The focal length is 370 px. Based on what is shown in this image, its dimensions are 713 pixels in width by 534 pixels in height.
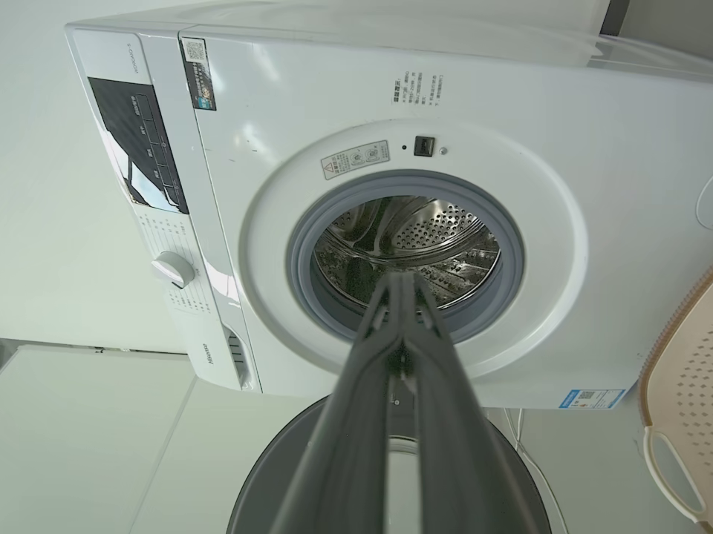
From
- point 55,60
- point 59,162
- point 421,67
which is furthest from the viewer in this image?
point 59,162

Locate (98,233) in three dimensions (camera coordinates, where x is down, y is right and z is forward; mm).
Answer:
(-95, -716, 1094)

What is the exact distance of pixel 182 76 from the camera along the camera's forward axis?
380 mm

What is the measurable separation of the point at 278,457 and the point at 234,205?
0.402m

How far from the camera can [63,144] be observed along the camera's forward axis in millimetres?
932

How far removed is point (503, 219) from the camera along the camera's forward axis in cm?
46.1

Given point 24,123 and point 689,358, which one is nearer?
point 689,358

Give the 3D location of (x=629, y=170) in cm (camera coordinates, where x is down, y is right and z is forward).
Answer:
(-11.1, 31.1, 38.7)

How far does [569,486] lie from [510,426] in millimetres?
418

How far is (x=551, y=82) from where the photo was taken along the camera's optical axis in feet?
1.115

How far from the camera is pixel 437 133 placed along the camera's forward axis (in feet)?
1.310

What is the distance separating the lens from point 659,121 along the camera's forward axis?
35.0cm

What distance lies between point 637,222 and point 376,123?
348 mm

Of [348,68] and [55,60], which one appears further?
[55,60]

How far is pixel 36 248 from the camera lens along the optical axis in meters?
1.150

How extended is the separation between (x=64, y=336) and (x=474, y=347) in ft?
4.802

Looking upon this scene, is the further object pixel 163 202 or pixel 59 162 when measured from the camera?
pixel 59 162

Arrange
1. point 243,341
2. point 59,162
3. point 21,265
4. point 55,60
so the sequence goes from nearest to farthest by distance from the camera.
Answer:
point 243,341, point 55,60, point 59,162, point 21,265

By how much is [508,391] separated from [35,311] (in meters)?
1.515

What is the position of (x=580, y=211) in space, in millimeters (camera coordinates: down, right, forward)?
(-68, 274, 424)

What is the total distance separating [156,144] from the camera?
43.4 centimetres

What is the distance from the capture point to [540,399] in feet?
2.223

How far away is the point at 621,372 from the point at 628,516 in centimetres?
32.2
